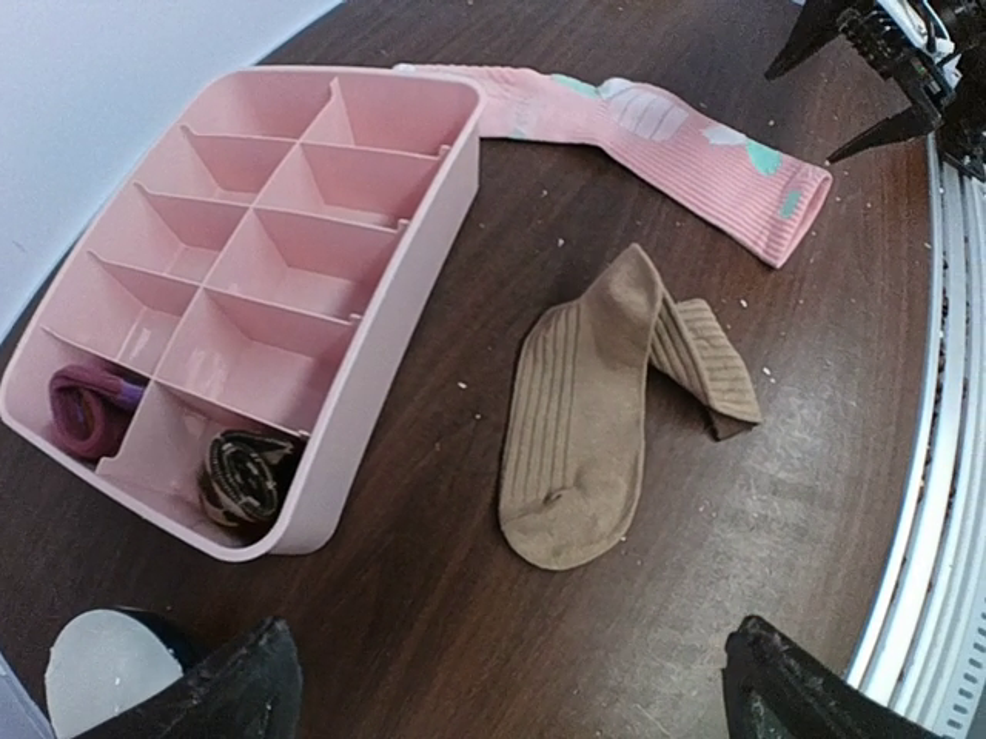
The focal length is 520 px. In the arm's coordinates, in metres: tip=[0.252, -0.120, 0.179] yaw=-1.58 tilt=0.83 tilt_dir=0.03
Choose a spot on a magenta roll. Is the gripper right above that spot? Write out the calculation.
Magenta roll: pixel (94, 404)
Spot straight below the gripper: (522, 618)
Offset right in the picture ≈ -0.220 m
Offset up in the picture ≈ 0.084 m
Picture right, in the arm's axes = (cos(yaw), sin(yaw)) = (cos(-1.58), sin(-1.58)) = (-0.009, -1.000)
Picture up, in the arm's axes = (-sin(yaw), cos(yaw)) = (1.000, -0.009)
Move = offset right × picture right + offset up × picture up = -0.220 × (-0.009, -1.000) + 0.084 × (1.000, -0.009) = (0.086, 0.219) m
Goal = tip + move = (0.252, -0.120) + (0.086, 0.219) = (0.338, 0.099) m
Length of the move = √(0.086² + 0.219²) = 0.235 m
Lined up (within 0.02 m)? 0.235 ≥ 0.02, so no
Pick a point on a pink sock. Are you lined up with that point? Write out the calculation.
Pink sock: pixel (747, 188)
Spot straight below the gripper: (522, 618)
Offset right in the picture ≈ 0.169 m
Offset up in the picture ≈ 0.282 m
Picture right, in the arm's axes = (cos(yaw), sin(yaw)) = (cos(-1.58), sin(-1.58)) = (-0.009, -1.000)
Picture up, in the arm's axes = (-sin(yaw), cos(yaw)) = (1.000, -0.009)
Move = offset right × picture right + offset up × picture up = 0.169 × (-0.009, -1.000) + 0.282 × (1.000, -0.009) = (0.280, -0.172) m
Goal = tip + move = (0.252, -0.120) + (0.280, -0.172) = (0.532, -0.292) m
Length of the move = √(0.280² + (-0.172)²) = 0.329 m
Lined up (within 0.02 m)? 0.329 ≥ 0.02, so no
